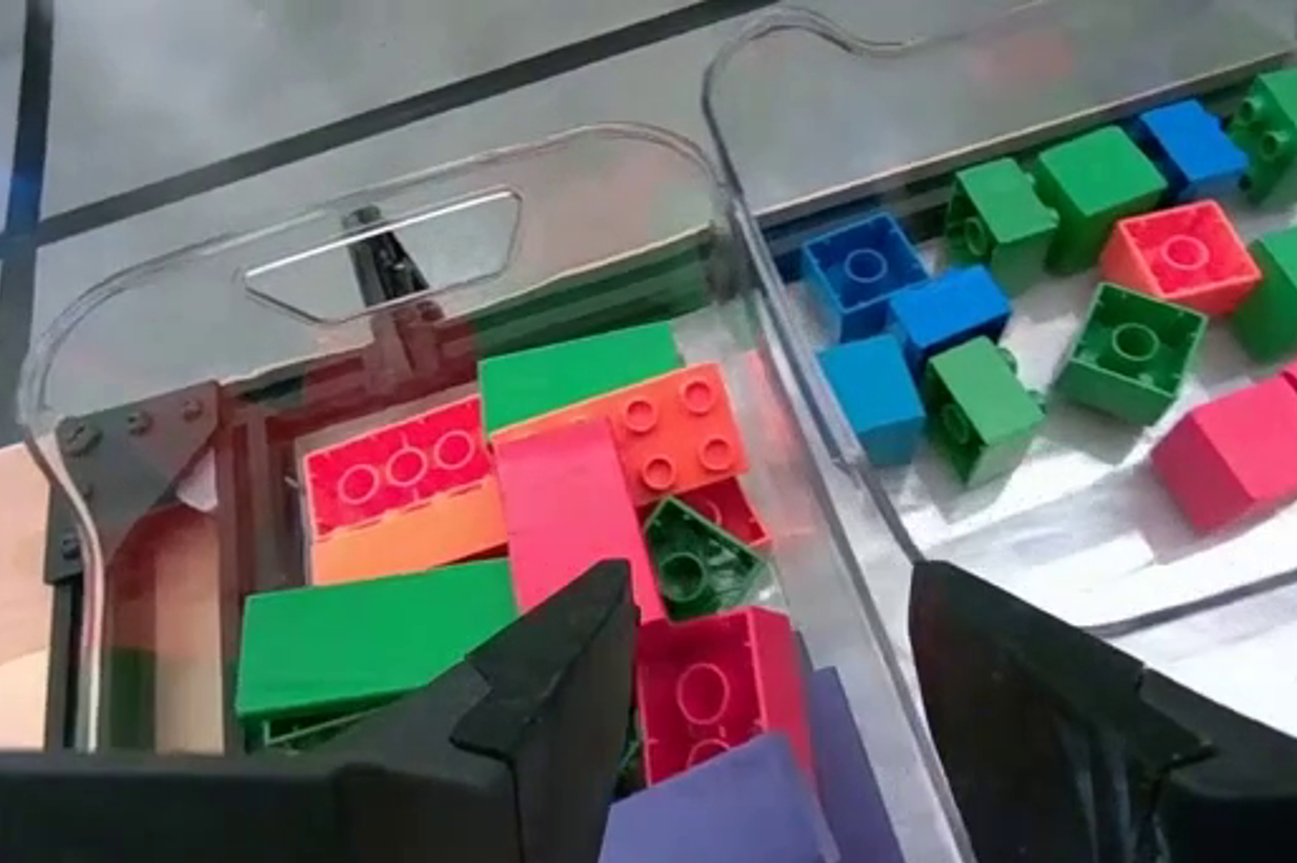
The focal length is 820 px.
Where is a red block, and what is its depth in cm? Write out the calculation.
Location: (1177, 256)
Edge pixels: (1117, 226), (1260, 274)
Span in pixels = √((1260 - 1117)² + (274 - 226)²) = 151 px
Real span ≈ 4.4 cm
Depth = focal length × real span / span in pixels = 820 × 4.4 / 151 = 23.9 cm
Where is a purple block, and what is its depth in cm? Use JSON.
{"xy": [715, 841], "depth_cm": 14.8}
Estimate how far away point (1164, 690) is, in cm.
6.9
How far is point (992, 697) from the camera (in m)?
0.081
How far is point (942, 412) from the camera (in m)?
0.254
